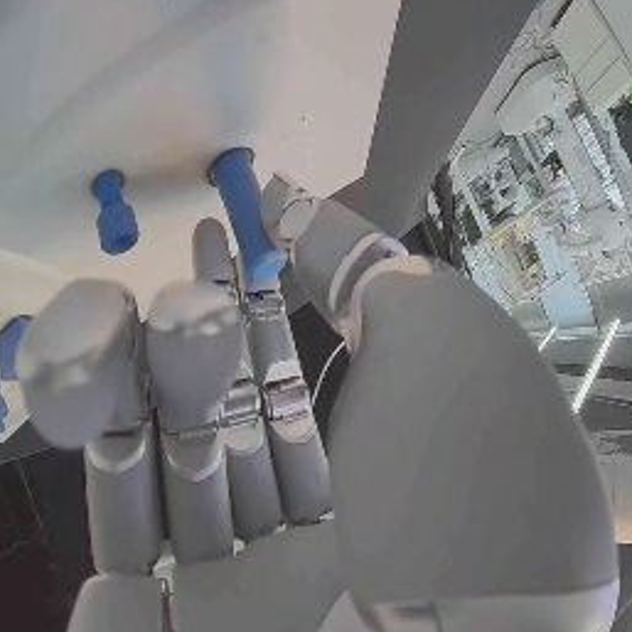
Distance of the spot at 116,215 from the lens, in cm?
Approximately 9.7 cm.
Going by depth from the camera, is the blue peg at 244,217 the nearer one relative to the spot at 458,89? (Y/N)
Y.
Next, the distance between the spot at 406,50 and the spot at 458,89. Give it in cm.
Approximately 8.5 cm.
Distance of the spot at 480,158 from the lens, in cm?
Approximately 275.8 cm.
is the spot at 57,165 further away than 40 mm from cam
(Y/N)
Y.
